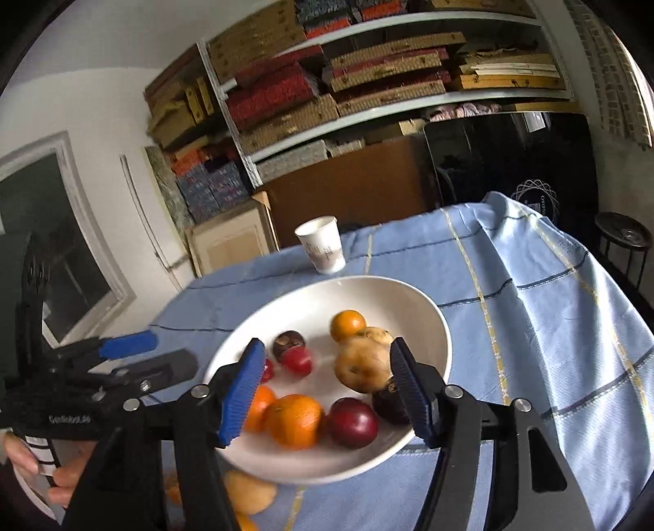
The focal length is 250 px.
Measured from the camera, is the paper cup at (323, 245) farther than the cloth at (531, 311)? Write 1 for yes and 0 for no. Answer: 1
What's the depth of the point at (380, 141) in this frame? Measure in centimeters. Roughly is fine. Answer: Around 106 centimeters.
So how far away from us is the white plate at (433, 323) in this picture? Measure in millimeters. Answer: Approximately 218 millimeters.
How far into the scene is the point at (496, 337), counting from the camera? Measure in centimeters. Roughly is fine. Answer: Somewhere near 21 centimeters.
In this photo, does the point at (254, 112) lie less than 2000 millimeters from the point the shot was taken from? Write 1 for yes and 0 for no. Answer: 1
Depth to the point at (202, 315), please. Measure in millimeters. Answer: About 477 millimeters from the camera.
